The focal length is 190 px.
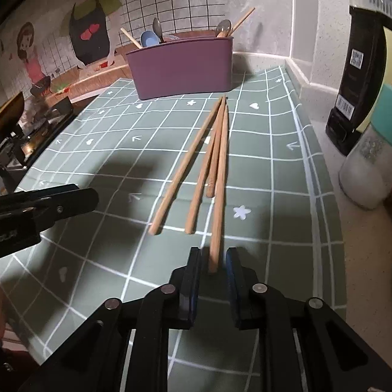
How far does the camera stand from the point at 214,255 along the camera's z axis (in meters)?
0.122

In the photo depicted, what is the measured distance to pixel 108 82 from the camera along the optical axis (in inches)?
17.56

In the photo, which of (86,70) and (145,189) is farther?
(86,70)

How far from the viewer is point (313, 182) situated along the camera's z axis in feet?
0.473

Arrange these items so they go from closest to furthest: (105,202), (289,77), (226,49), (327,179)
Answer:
(327,179) < (105,202) < (226,49) < (289,77)

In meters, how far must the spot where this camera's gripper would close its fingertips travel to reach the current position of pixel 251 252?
0.026

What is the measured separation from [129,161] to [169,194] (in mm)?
82

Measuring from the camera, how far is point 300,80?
0.202m

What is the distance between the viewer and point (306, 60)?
19.1cm

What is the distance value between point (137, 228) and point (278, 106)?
0.245 m

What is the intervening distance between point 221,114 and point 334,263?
0.217 metres

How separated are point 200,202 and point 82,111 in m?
0.387

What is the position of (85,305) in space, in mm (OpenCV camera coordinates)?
(-89, 83, 108)

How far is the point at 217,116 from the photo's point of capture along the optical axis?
23.3cm

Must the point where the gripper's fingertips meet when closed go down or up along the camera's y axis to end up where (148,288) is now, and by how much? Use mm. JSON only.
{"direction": "down", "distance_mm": 22}

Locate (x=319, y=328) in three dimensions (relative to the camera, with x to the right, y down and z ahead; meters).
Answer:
(0.041, 0.046, 0.041)

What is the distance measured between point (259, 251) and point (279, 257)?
0.61 inches

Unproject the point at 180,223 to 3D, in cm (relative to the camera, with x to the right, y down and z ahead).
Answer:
(-1.3, 2.1, 14.5)

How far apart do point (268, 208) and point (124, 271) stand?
4.86 inches

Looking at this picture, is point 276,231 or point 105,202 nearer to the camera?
point 276,231

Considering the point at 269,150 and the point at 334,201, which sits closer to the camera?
the point at 334,201

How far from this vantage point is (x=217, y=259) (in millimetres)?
121

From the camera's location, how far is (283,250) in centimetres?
11.7

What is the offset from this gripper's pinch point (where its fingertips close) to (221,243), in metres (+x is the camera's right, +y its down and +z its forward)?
(0.005, -0.008, 0.004)

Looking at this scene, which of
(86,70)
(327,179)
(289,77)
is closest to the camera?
(327,179)

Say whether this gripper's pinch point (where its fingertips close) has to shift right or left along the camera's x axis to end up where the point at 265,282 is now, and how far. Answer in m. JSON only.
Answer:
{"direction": "right", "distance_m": 0.032}

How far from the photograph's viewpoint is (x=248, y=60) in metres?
0.327
